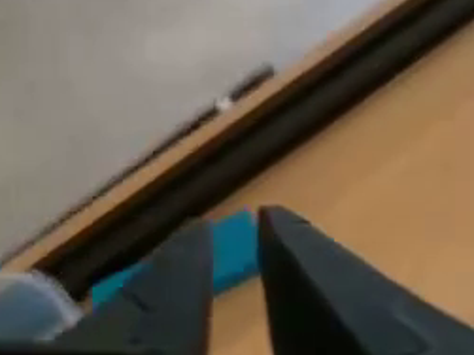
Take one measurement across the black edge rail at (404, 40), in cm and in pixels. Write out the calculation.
Actual size ≈ 2.4 cm
Endpoints: (386, 15), (417, 58)
Size in the image = √((417 - 386)² + (58 - 15)²) = 53 px
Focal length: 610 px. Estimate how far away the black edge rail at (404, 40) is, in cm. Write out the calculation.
Depth = focal length × actual size / size in the image = 610 × 2.4 / 53 = 27.6 cm
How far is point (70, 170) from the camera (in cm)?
123.7
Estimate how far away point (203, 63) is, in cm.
127.6
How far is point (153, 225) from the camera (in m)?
0.273
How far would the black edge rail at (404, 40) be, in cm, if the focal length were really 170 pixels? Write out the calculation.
Depth = focal length × actual size / size in the image = 170 × 2.4 / 53 = 7.7 cm
